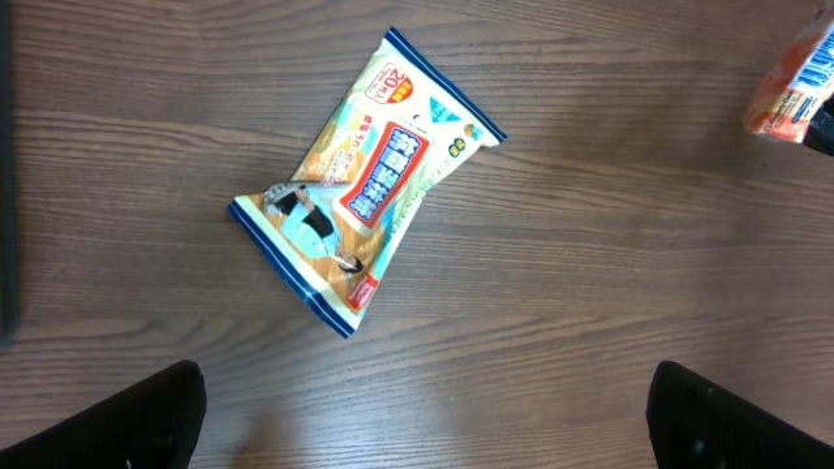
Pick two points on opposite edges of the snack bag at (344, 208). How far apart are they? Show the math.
True size ≈ 21.9 cm
Endpoints: (283, 276), (456, 88)
Apparent size = √((456 − 283)² + (276 − 88)²) = 255 px
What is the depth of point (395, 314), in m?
0.395
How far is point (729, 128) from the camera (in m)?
0.472
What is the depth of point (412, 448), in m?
0.411
